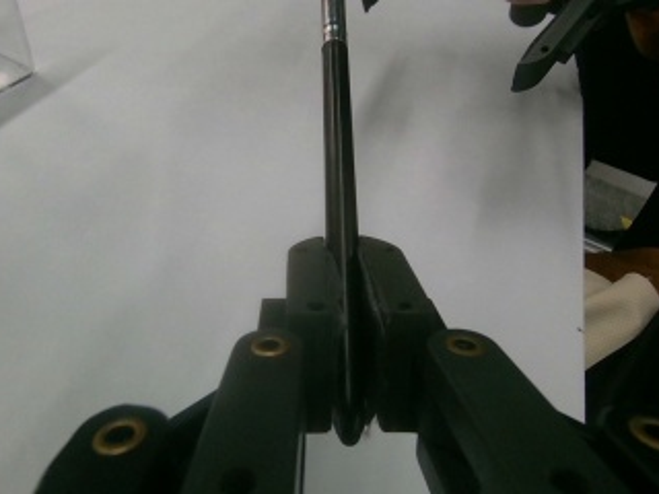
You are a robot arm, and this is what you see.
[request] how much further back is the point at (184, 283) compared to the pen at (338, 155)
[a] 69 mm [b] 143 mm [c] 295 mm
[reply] a
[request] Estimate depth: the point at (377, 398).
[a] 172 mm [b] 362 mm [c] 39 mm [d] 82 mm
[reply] d
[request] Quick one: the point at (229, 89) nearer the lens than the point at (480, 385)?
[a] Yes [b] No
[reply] b
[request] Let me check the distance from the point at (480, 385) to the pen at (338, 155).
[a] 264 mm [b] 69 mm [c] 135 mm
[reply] b
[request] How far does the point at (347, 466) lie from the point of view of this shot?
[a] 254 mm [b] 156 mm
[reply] b
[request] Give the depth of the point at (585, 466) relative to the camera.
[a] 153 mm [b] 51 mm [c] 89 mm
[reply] b
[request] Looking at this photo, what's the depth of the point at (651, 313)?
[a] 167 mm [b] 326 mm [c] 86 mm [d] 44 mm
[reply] b
